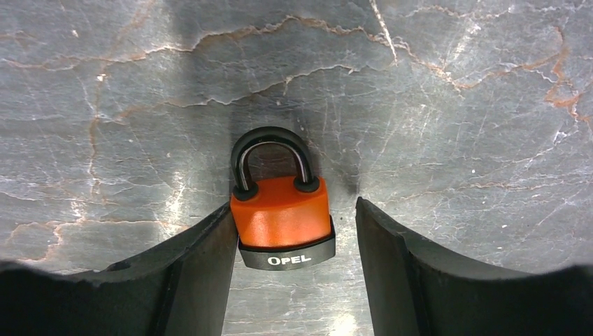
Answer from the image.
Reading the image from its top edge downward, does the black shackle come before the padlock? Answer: yes
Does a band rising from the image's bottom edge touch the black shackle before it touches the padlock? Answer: no
